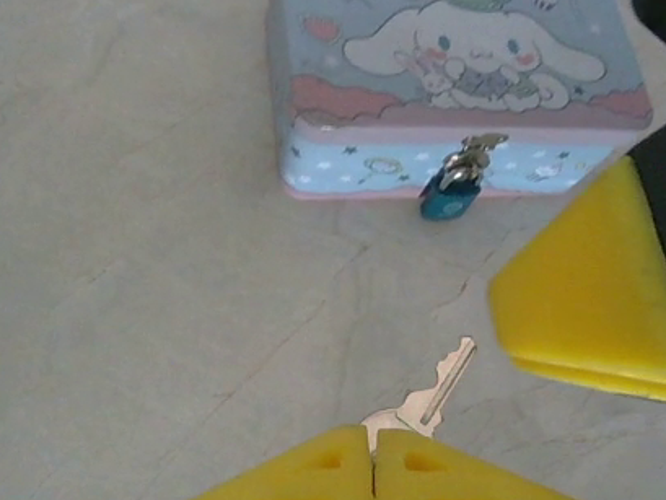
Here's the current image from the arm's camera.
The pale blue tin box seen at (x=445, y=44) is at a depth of 0.285 metres.
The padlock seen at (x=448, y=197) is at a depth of 0.315 metres.
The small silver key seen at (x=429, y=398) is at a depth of 0.301 metres.
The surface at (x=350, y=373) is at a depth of 0.299 metres.
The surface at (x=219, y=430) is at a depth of 0.280 metres.
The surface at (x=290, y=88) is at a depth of 0.263 metres.
